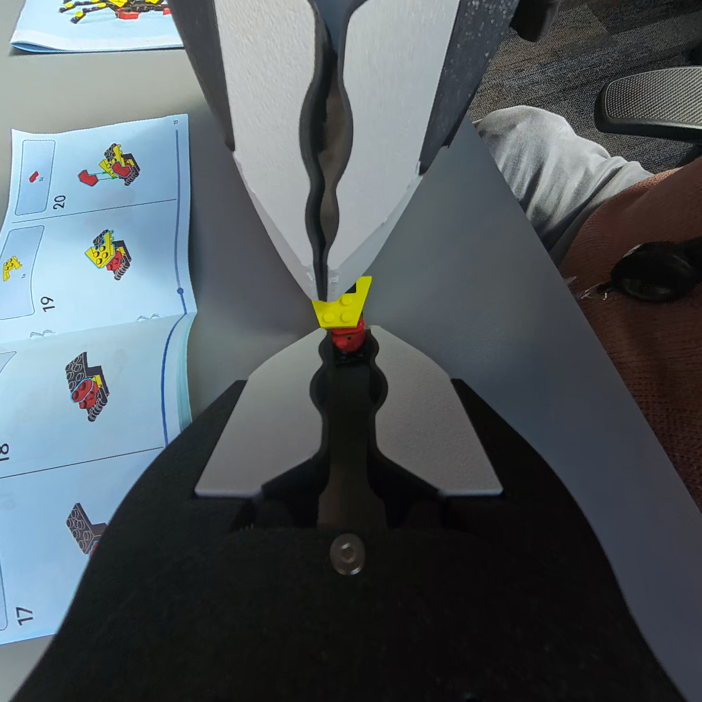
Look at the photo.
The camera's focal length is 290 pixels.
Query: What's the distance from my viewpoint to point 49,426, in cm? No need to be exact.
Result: about 12 cm
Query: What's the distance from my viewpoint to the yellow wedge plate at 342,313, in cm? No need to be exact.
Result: about 14 cm
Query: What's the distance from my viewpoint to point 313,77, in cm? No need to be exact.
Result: about 8 cm
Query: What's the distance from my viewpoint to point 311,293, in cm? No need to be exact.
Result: about 12 cm
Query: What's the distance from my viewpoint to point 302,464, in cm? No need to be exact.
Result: about 7 cm
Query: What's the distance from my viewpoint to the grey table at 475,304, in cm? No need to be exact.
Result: about 15 cm
